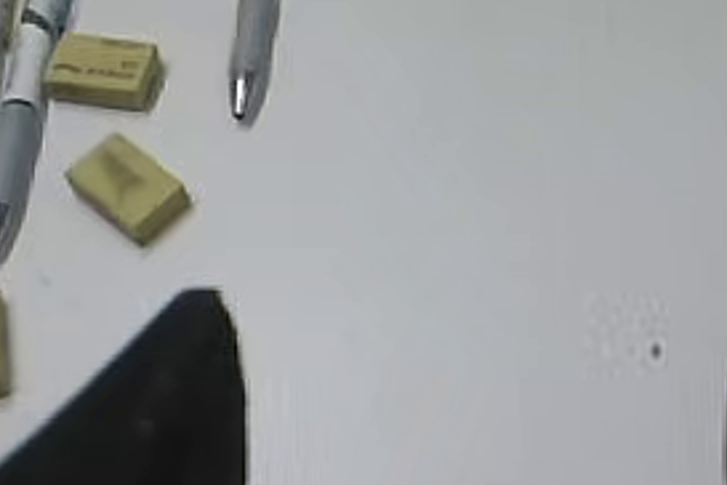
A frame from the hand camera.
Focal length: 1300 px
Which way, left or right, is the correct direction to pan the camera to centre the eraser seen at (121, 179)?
left
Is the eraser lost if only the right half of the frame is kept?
yes
